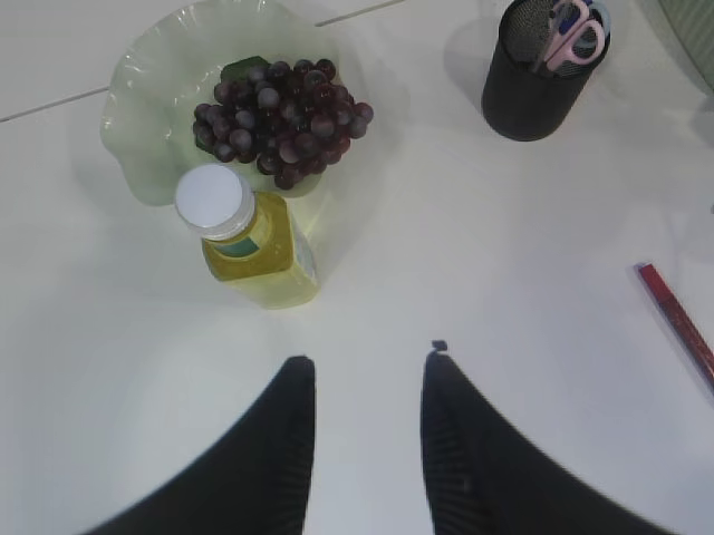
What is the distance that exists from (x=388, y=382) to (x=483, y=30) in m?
0.356

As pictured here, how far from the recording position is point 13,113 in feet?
1.862

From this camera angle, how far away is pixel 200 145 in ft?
1.671

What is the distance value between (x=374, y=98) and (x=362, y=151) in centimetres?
5.7

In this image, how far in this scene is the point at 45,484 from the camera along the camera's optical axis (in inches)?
18.22

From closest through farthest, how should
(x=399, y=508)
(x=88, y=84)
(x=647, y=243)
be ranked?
(x=399, y=508) < (x=647, y=243) < (x=88, y=84)

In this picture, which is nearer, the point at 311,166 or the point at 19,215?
the point at 311,166

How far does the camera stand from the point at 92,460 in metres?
0.465

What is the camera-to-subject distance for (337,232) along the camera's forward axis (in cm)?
50.2

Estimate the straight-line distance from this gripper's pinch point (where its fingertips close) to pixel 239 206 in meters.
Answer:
0.200

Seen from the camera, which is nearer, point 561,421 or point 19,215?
point 561,421

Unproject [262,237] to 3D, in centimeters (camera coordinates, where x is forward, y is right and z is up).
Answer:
(34.4, -6.0, 0.8)

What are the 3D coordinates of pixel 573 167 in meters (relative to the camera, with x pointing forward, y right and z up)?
(0.500, 0.196, 0.075)

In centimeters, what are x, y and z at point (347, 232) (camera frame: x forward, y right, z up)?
(50.2, -1.0, 1.6)

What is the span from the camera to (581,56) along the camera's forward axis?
1.446 feet

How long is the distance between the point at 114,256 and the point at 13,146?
0.168 m

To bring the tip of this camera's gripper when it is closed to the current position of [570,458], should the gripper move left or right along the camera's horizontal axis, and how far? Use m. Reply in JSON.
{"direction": "right", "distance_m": 0.163}

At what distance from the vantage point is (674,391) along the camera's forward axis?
1.439 ft

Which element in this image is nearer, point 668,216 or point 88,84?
point 668,216

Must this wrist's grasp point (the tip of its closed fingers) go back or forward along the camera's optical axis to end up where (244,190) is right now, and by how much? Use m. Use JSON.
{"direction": "forward", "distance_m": 0.182}

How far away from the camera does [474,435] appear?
8.5 cm

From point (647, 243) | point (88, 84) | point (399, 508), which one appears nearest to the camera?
point (399, 508)

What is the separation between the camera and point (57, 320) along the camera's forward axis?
502 mm

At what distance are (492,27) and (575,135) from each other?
0.457ft

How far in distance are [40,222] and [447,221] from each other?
1.270 feet

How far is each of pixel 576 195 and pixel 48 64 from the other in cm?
54.7

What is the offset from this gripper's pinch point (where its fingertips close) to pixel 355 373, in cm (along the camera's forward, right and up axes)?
(34.5, -0.5, -7.0)
